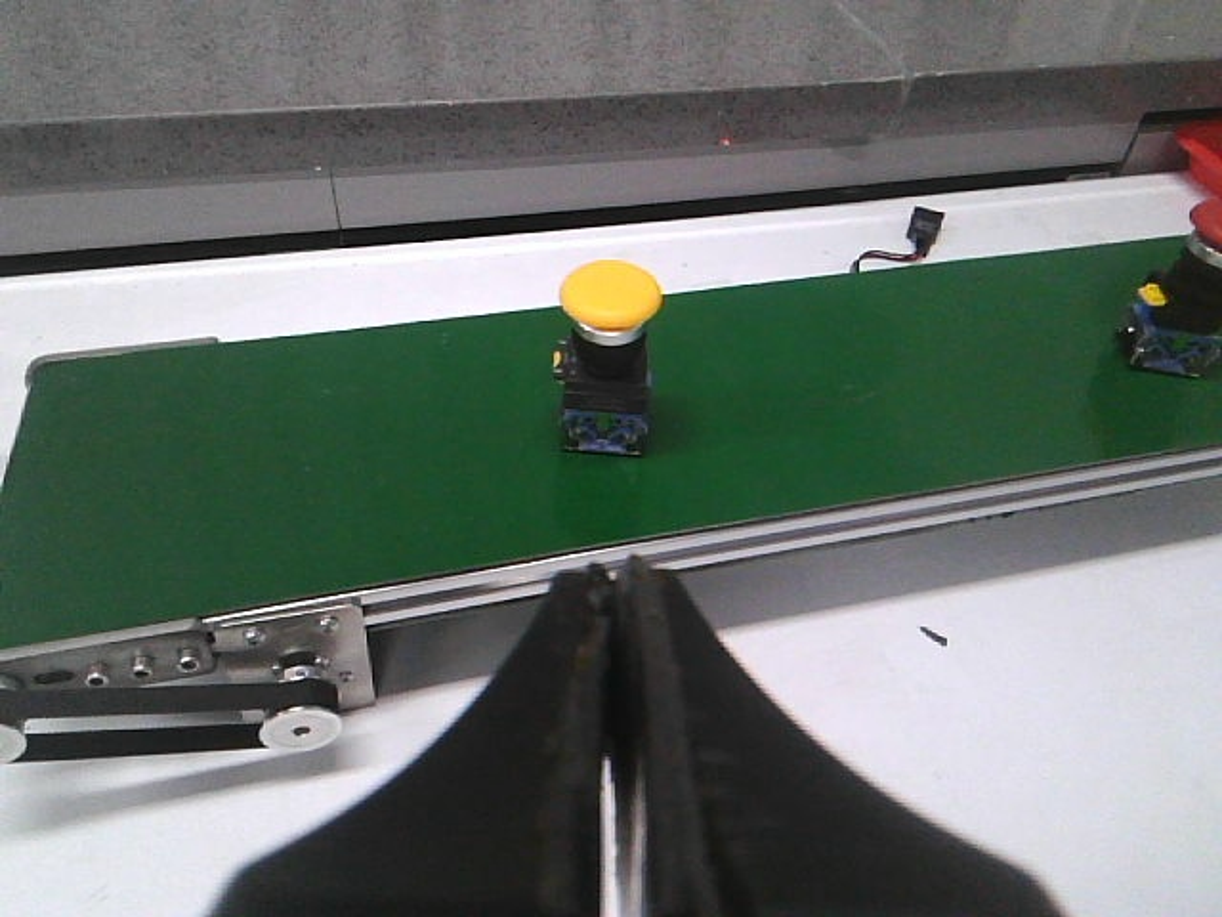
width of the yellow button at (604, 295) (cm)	3.6
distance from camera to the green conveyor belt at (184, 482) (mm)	364
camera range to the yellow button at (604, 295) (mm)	334
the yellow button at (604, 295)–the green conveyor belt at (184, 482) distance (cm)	17.9
